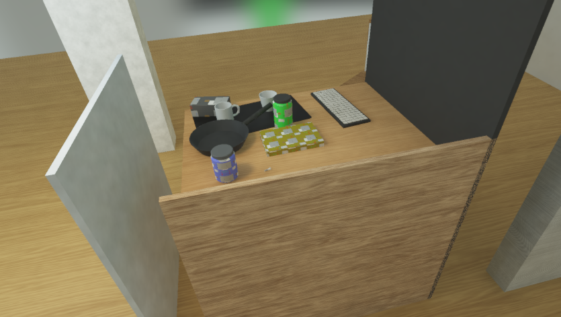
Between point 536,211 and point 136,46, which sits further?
point 136,46

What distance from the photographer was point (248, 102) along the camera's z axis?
1.601 metres

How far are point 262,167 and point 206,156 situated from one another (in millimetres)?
240

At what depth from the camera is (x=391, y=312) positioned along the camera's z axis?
56.97 inches

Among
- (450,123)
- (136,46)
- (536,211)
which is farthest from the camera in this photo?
(136,46)

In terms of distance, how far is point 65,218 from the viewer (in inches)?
81.05

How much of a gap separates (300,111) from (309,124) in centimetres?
16.7

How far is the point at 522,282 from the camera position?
1468mm

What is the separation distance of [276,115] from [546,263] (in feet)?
4.466

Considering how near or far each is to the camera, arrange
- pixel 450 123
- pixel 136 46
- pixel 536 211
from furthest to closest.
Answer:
pixel 136 46 → pixel 536 211 → pixel 450 123

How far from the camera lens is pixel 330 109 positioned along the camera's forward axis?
146.0 cm

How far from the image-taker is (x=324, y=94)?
158.9cm

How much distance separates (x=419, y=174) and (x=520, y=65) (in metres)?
0.382

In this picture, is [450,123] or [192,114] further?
[192,114]

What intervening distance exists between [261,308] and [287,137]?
0.673m

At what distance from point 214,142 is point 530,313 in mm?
1571

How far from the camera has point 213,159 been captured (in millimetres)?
1062

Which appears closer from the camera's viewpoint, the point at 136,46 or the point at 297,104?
the point at 297,104

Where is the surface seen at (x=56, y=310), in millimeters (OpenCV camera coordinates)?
(-1091, 743, 1552)

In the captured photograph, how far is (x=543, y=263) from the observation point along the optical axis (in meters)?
1.401

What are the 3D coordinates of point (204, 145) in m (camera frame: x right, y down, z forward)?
(-0.309, -0.053, 1.300)

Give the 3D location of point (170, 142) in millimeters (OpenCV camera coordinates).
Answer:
(-886, -125, 2564)

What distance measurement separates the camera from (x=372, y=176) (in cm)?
93.3
